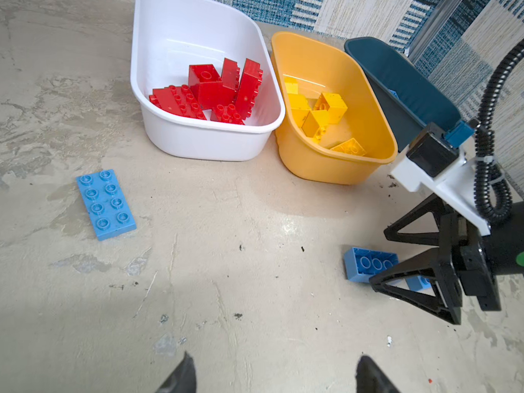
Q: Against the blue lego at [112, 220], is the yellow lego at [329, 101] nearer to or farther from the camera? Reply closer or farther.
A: farther
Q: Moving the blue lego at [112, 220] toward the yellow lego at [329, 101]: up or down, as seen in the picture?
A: up
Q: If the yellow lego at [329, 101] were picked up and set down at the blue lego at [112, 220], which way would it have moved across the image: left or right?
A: left
